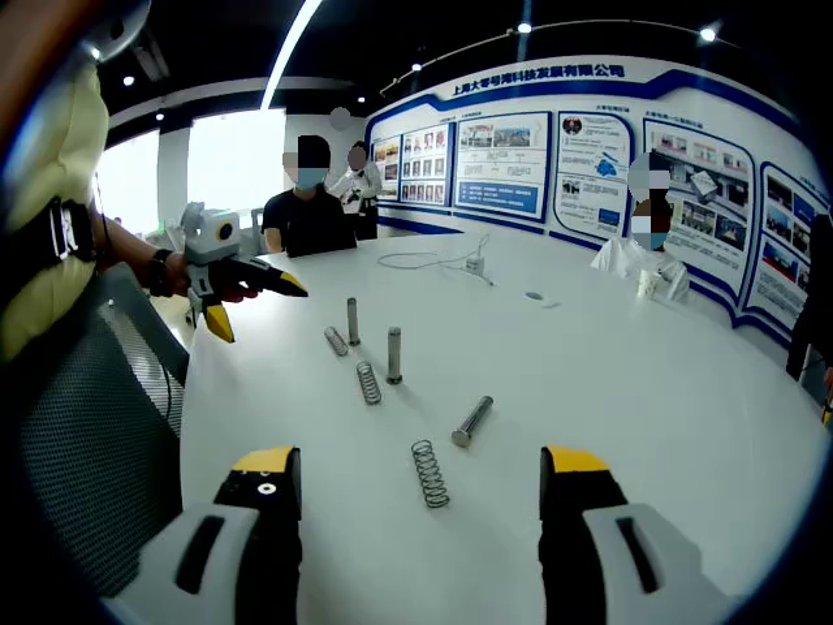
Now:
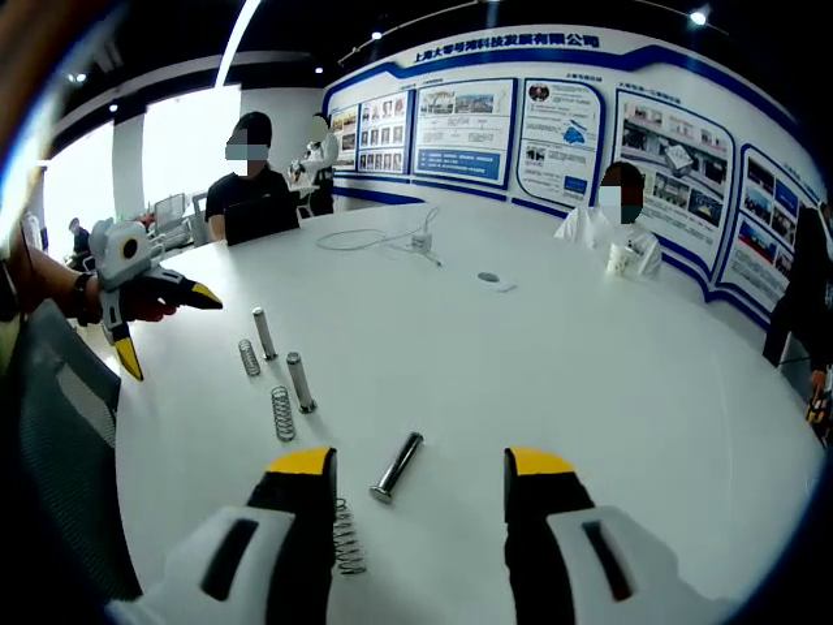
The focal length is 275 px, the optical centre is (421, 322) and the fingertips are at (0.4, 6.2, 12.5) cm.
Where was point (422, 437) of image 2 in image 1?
[493, 400]
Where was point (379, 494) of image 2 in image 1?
[461, 436]
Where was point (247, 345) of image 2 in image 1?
[333, 331]
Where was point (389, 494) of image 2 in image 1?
[469, 436]
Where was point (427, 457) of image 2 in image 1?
[496, 415]
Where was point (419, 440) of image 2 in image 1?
[490, 403]
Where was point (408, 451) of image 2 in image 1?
[483, 407]
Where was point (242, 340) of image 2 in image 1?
[328, 327]
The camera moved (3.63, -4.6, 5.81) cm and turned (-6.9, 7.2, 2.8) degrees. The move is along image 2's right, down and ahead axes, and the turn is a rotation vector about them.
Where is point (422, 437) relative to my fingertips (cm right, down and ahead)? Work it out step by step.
In image 1: (493, 400)
Lens distortion: small
Corrected for the turn = (493, 400) rotated by (6.9, -7.2, -2.8) degrees = (458, 361)
Shift in y = 361 - 437 = -76 px
Pixels from centre = 361 - 322 = 39 px
Depth = (focal length * move down - pixels from centre * move ahead) / shift = (275 * (-4.6) - 39 * 5.81) / (-76) = (-1265 - 226.59) / (-76) = -1491.59 / (-76) = 19.6 cm
Right of the camera: about 0.1 cm
Down from the camera: about 8.7 cm
From the fingertips = (right, down, depth) - fingertips = (0.1, 8.7, 19.6) - (0.4, 6.2, 12.5) = (-0.3, 2.5, 7.1) cm
Would the fingertips close on that exact spot? no
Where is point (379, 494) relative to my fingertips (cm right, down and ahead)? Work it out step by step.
In image 1: (461, 436)
Lens distortion: too large to triangulate
Estimated depth: about 15.0 cm
Right of the camera: about -2.7 cm
Down from the camera: about 11.0 cm
From the fingertips = (right, down, depth) - fingertips = (-2.7, 11.0, 15.0) - (0.4, 6.2, 12.5) = (-3.1, 4.8, 2.5) cm
Would the fingertips close on that exact spot? no
